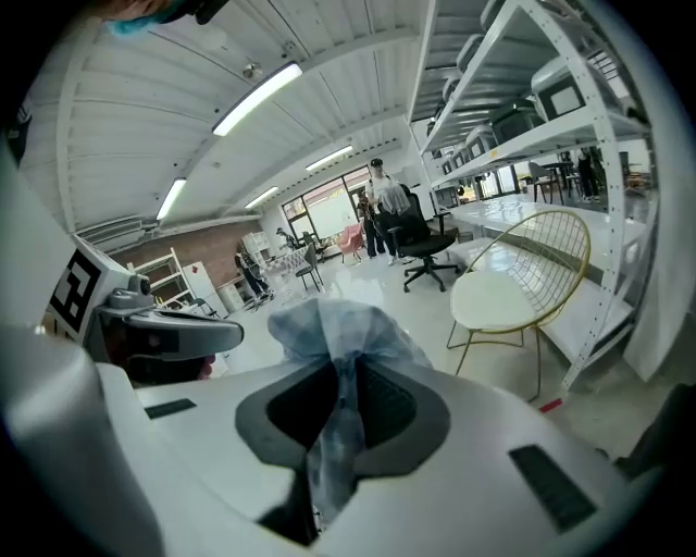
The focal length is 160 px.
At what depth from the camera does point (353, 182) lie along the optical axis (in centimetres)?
443.7

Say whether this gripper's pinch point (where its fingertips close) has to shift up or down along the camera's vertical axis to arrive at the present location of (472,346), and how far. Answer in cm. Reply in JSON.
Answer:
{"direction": "down", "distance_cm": 36.8}

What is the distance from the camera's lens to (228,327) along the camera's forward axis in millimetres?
124

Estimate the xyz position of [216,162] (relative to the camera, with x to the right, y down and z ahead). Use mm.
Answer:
(-2347, -1985, 2043)

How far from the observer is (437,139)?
1199 mm

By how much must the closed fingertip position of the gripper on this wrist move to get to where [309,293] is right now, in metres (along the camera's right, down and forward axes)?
(-0.738, 0.254, 2.758)

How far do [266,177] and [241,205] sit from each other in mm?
1592

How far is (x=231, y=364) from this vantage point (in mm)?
1495

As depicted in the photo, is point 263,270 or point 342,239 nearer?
point 263,270

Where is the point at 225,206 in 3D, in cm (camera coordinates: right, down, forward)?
(-347.6, -193.6, 369.5)

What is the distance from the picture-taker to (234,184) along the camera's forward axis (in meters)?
3.07

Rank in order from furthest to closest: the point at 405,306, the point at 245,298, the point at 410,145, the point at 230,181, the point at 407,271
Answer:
the point at 245,298, the point at 410,145, the point at 230,181, the point at 407,271, the point at 405,306

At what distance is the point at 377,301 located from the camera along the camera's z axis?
175.6cm

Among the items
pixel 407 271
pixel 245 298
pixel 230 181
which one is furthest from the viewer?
pixel 245 298

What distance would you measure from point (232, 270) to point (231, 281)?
0.45m

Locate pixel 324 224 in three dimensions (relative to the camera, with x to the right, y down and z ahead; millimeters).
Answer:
(-820, -1588, 4909)

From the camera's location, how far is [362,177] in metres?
4.37

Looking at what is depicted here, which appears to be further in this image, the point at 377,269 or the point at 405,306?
the point at 377,269

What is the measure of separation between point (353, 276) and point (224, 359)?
2.28 meters

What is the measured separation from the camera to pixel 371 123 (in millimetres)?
2584

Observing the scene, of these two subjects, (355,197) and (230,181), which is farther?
(355,197)

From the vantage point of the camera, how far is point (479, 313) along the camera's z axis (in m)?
0.47

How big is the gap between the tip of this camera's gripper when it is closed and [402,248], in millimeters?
1665

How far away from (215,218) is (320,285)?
4.00m

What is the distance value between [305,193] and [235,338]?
5319 millimetres

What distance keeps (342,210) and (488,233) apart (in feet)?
12.82

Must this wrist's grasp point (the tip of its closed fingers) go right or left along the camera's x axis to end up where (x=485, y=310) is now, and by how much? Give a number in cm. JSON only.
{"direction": "right", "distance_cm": 47.0}
